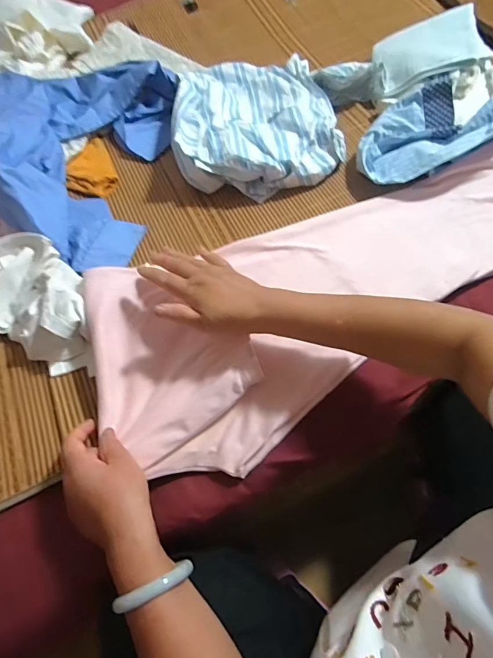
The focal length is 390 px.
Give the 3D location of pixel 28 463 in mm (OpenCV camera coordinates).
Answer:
(-251, 158, 485)

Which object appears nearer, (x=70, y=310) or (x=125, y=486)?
(x=125, y=486)

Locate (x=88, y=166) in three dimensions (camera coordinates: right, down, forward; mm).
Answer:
(-274, -285, 727)

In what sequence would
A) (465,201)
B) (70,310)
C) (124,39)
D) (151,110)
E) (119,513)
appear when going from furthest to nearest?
(124,39) > (151,110) > (465,201) > (70,310) > (119,513)

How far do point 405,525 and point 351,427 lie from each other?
0.174m

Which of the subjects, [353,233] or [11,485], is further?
[353,233]

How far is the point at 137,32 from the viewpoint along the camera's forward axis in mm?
945

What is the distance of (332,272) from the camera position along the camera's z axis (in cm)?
55.8

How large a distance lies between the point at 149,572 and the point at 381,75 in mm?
846

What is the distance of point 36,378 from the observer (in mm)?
540

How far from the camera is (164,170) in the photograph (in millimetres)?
717

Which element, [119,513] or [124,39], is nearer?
[119,513]

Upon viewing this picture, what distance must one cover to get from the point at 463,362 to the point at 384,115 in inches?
19.65

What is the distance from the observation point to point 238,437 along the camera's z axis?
1.525 ft

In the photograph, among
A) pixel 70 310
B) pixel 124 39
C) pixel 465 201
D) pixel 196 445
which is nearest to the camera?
pixel 196 445

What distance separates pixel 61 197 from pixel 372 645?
2.280 ft

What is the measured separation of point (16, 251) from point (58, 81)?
40.6 centimetres

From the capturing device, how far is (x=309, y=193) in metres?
0.660

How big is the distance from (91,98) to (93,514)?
74.4 cm

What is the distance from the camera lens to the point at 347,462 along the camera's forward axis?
2.245 ft

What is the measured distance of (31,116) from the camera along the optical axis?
71.6cm

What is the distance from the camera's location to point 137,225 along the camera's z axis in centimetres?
64.7

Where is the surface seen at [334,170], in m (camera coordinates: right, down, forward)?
(0.150, -0.265, 0.654)
